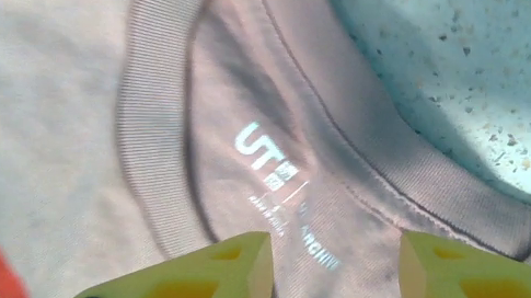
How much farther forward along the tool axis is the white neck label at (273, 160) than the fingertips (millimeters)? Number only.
52
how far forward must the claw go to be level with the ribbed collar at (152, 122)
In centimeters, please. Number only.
6.1
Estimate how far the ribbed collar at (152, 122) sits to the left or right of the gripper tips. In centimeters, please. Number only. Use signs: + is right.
-6.3
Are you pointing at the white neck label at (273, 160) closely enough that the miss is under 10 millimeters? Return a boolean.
false
